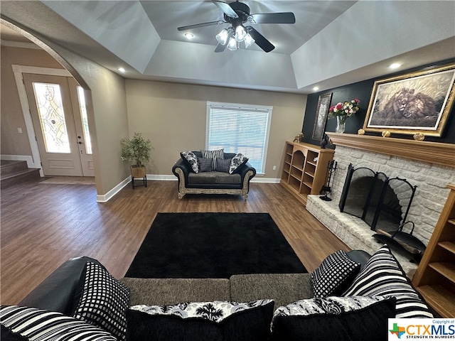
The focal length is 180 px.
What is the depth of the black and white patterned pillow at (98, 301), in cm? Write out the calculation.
Edges: (87, 262), (125, 340)
Actual span ≈ 42.5 cm
Apparent span = √((125 − 87)² + (340 − 262)²) = 87 px
Depth = focal length × actual span / apparent span = 180 × 42.5 / 87 = 87.9 cm
